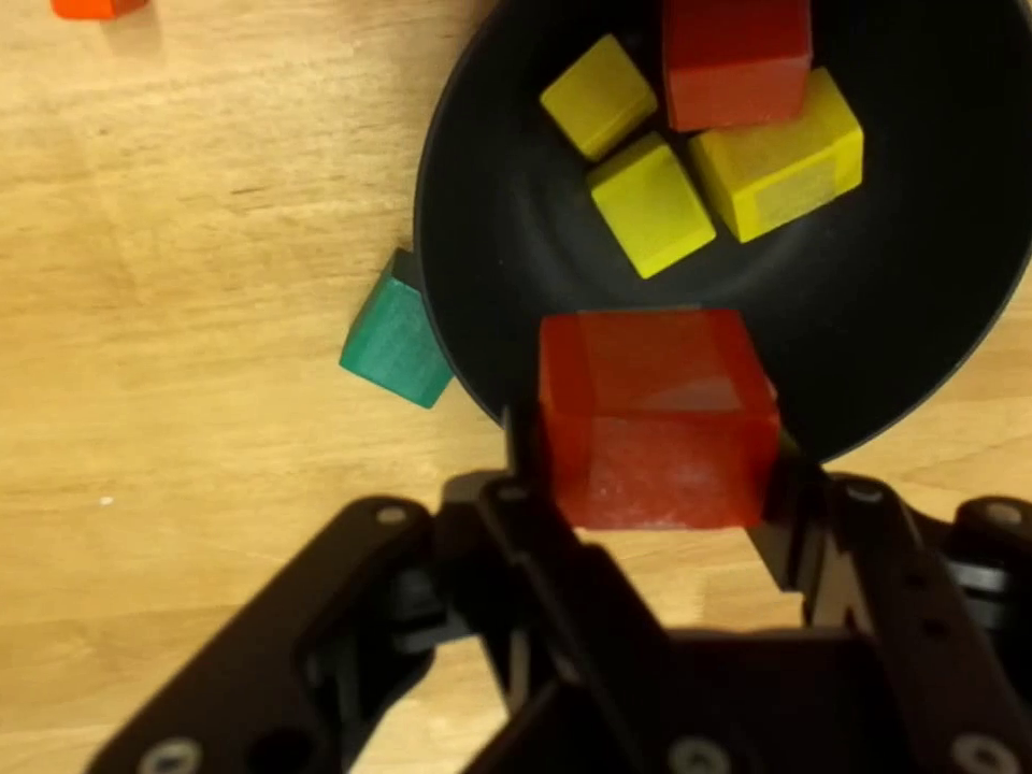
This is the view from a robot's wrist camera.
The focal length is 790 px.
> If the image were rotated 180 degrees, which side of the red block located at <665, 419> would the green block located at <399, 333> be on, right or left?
right
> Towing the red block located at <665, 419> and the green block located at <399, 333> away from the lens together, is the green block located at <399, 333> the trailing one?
no
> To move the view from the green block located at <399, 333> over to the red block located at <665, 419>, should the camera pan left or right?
right
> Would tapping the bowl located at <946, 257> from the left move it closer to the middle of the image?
no
